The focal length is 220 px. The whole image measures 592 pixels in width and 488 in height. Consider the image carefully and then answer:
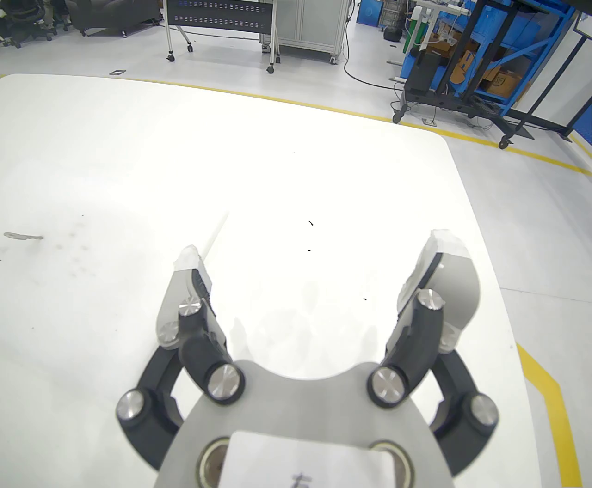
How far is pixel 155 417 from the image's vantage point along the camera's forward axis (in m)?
0.06

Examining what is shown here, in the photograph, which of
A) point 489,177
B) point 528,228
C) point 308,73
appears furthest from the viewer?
point 308,73

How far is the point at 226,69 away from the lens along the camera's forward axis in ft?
7.03

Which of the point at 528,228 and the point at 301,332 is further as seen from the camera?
the point at 528,228

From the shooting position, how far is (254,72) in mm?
2173

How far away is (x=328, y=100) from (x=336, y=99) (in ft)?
0.28

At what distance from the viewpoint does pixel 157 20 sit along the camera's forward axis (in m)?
2.90

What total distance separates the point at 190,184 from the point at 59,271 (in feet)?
0.52

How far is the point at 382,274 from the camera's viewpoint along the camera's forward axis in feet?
0.75

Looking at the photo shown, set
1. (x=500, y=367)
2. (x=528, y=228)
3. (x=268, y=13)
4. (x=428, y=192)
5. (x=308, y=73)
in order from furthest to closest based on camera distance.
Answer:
(x=308, y=73), (x=268, y=13), (x=528, y=228), (x=428, y=192), (x=500, y=367)

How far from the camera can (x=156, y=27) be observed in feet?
9.29

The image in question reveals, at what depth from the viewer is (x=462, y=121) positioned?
2006mm

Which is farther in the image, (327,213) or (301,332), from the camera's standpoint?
(327,213)

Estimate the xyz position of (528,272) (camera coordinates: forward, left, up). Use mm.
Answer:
(1045, -1142, -211)

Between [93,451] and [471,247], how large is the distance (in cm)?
39.5

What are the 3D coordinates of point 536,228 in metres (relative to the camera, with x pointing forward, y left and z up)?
(1.239, -1.404, 0.016)

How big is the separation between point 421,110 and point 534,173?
1063mm

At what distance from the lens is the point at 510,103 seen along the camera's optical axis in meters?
1.92

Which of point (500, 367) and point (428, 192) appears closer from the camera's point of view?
point (500, 367)

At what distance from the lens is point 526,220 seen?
1.27 m

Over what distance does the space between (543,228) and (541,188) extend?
1.473 ft

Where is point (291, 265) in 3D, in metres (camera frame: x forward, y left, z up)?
(0.225, 0.007, -0.034)

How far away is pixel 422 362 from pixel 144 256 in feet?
0.79
